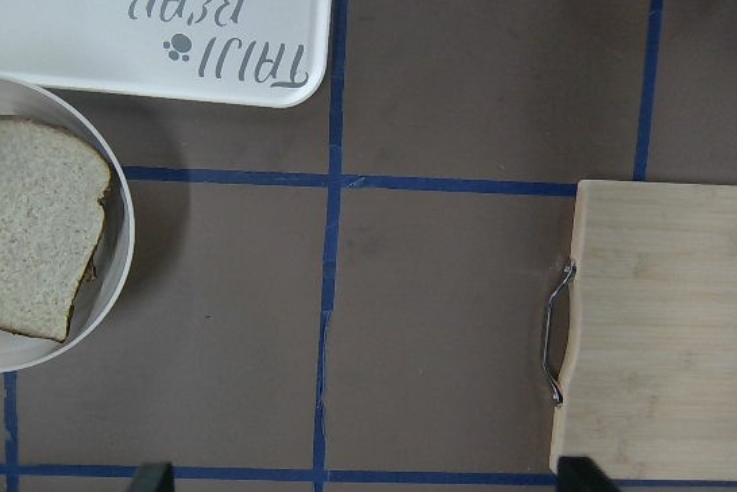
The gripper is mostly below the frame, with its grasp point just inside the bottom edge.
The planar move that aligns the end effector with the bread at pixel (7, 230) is 21.6 cm to the left and 4.0 cm up.
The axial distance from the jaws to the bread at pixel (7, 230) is 26.0 cm.
